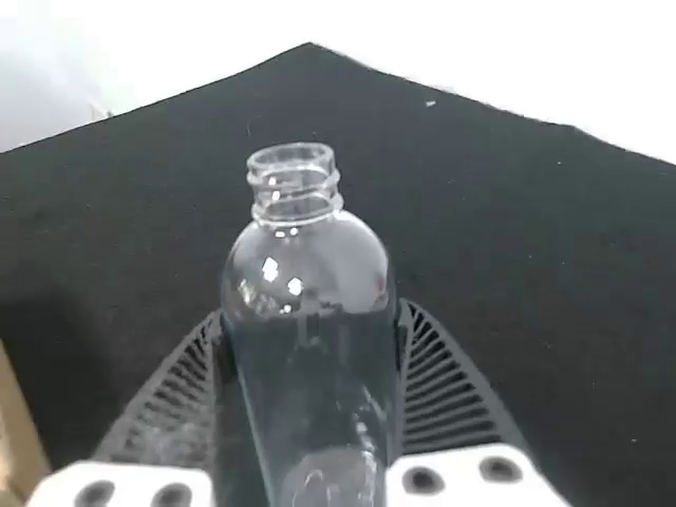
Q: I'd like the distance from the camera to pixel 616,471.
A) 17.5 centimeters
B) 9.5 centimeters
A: A
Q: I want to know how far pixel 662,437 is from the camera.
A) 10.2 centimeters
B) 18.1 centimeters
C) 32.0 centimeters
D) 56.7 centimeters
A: B
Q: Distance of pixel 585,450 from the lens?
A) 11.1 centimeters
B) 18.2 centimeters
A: B
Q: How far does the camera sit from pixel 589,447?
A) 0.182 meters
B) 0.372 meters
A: A
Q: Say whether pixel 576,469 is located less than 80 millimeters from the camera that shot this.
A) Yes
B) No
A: B
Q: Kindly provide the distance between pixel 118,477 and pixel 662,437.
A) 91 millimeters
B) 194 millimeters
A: B
